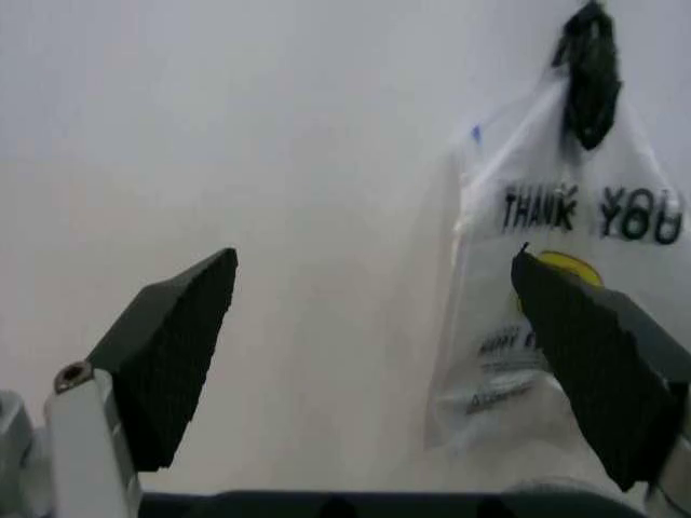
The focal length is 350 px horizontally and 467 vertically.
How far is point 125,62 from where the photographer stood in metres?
0.409

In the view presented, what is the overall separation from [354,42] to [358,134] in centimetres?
7.9

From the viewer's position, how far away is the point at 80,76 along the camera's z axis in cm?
41.2

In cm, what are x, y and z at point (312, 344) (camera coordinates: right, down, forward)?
(-4.3, 9.0, 50.1)

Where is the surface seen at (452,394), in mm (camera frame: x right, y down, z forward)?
(145, 131, 456)

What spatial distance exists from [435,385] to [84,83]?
1.665 feet

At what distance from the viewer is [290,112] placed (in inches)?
16.91

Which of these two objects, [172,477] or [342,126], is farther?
[172,477]

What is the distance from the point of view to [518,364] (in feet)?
1.625

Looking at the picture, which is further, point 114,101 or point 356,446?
point 356,446

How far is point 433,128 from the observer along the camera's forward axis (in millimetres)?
439

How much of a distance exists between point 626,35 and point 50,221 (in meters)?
0.743

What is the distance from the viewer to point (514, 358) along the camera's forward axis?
0.494 m

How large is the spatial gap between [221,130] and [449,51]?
0.286m

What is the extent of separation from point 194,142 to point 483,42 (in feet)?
1.193

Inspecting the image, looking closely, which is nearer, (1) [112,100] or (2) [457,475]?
(1) [112,100]

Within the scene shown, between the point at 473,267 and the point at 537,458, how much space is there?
1.021 ft

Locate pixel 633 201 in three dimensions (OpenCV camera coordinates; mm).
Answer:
(353, -54, 419)

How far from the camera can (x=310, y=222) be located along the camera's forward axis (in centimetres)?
46.1

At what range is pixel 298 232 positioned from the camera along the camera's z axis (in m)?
0.464

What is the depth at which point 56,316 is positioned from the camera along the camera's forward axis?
0.480 meters
